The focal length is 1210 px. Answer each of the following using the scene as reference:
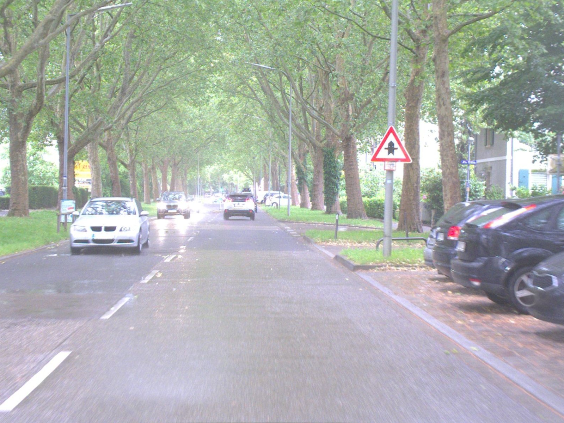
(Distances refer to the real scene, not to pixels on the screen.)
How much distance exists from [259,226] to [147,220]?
282 inches

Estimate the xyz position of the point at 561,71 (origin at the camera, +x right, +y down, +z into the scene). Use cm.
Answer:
(950, -474, 4128)

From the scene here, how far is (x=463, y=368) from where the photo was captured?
1055 cm

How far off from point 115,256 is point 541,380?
18743mm

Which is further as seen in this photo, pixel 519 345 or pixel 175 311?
pixel 175 311

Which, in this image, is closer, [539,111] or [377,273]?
[377,273]

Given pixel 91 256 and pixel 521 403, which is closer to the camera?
pixel 521 403

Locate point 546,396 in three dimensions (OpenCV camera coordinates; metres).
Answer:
(1.98, 1.37, 9.06)

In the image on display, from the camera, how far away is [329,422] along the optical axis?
800cm

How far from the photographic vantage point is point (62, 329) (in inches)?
520

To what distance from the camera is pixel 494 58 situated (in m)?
49.6

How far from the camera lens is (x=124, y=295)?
17.4m

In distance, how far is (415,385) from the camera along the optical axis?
965cm

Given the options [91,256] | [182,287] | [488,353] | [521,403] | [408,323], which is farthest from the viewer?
[91,256]

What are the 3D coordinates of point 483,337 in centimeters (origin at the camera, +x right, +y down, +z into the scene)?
(209, 130, 1259)

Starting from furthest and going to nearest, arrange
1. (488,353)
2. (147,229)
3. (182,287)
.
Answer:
1. (147,229)
2. (182,287)
3. (488,353)

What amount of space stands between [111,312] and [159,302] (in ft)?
5.13

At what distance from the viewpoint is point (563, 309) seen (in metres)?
12.5

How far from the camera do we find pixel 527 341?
483 inches

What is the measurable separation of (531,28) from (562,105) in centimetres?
659

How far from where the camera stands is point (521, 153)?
68178mm

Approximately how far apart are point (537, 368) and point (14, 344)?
201 inches

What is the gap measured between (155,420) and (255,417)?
27.8 inches
